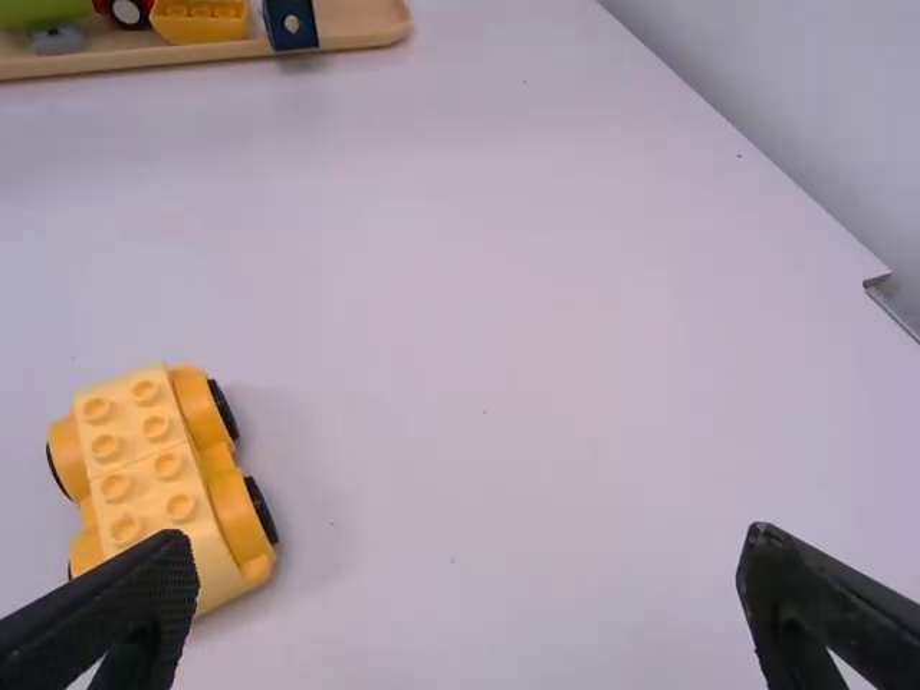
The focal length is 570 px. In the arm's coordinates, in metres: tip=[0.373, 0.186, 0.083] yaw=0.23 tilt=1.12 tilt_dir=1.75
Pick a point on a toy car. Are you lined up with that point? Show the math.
Toy car: at (151, 466)
Where the gripper would land, going straight down: (433, 675)
Error right in the image ≈ -0.095 m
Error up in the image ≈ 0.051 m
Image right, in the arm's axes = (cos(yaw), sin(yaw)) = (cos(0.23), sin(0.23)) = (0.974, 0.228)
Image up, in the arm's axes = (-sin(yaw), cos(yaw)) = (-0.228, 0.974)
Move = error right * image right + error up * image up = -0.095 * (0.974, 0.228) + 0.051 * (-0.228, 0.974) = (-0.104, 0.028) m
Goal = tip + move = (0.373, 0.186) + (-0.104, 0.028) = (0.269, 0.214) m
Length of the move = sqrt((-0.104)^2 + 0.028^2) = 0.108 m
Lined up (within 0.02 m)? 0.108 >= 0.02, so no
